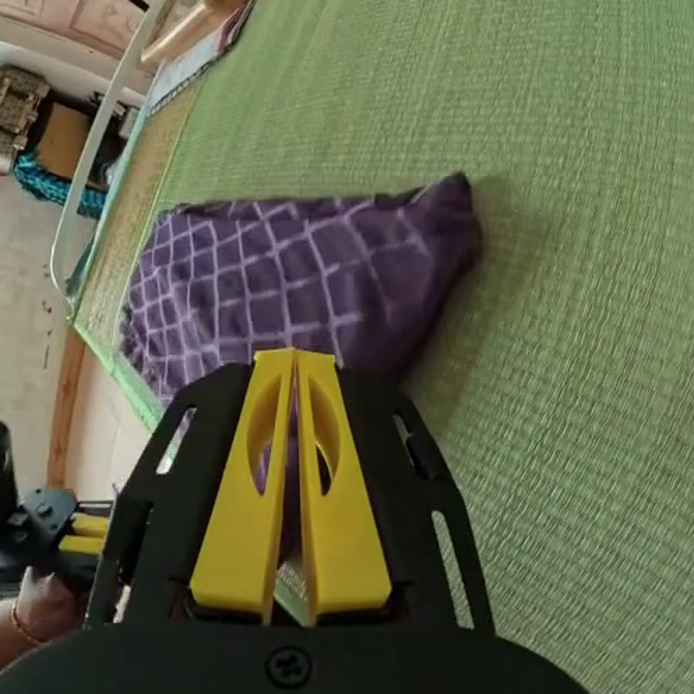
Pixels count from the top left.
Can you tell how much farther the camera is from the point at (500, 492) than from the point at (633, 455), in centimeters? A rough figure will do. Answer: 6 centimeters
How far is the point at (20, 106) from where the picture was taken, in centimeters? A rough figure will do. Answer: 214 centimeters
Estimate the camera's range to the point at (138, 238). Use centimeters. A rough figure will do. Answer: 98 centimeters
